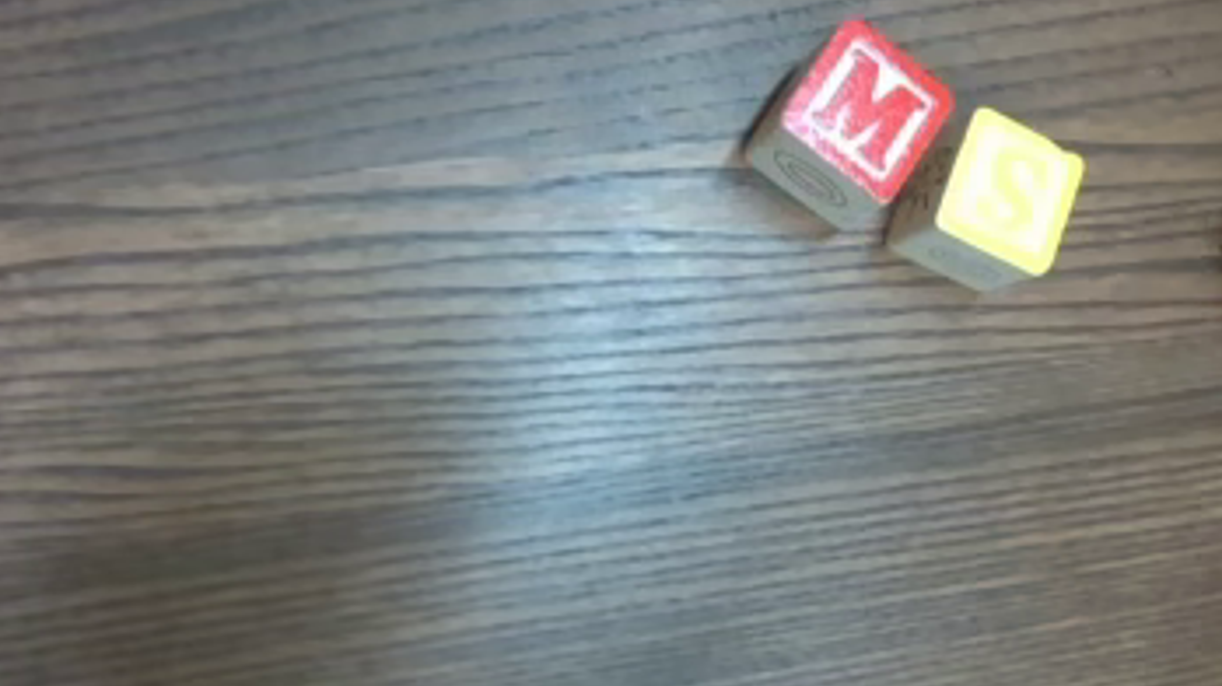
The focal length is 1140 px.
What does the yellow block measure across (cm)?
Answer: Something like 2.8 centimeters.
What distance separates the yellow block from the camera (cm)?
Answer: Depth: 25.4 centimeters.
